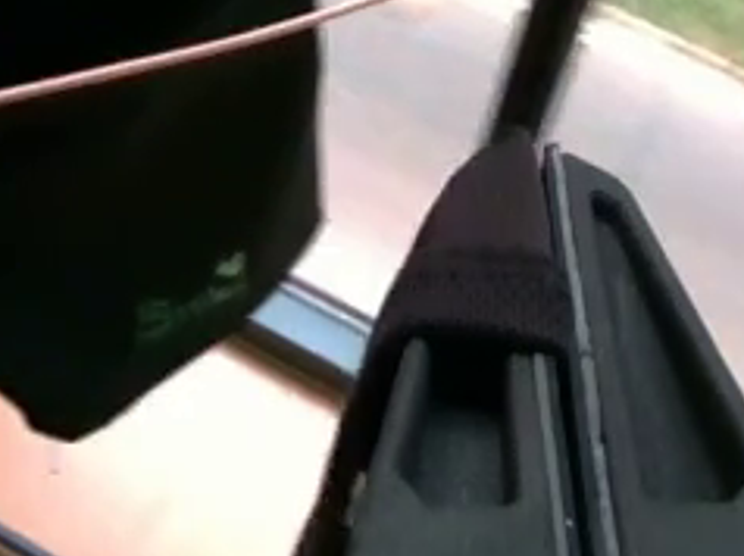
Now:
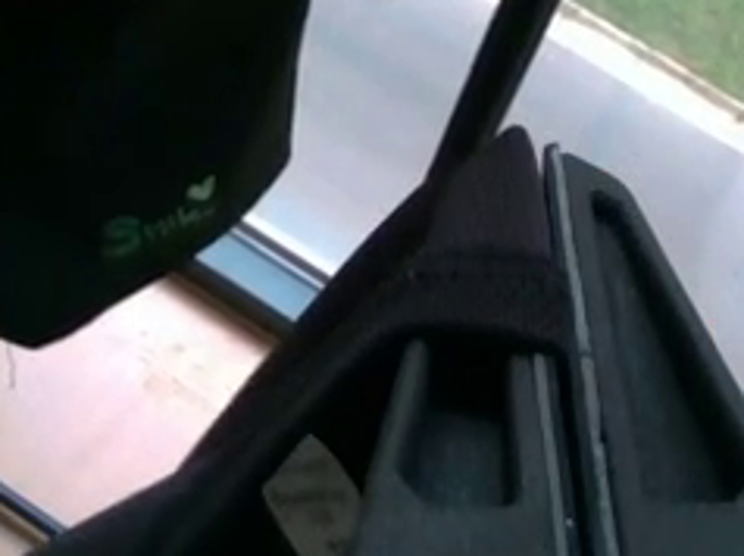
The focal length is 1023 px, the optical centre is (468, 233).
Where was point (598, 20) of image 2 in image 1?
[633, 19]
